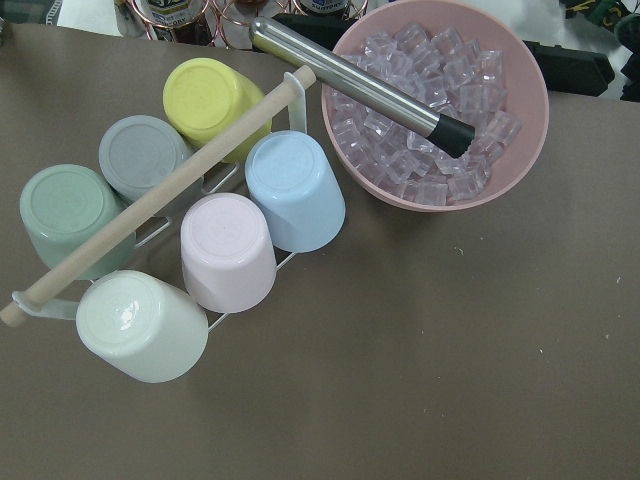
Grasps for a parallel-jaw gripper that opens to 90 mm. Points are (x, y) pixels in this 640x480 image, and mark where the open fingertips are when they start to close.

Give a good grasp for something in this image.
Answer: [[167, 242], [290, 256]]

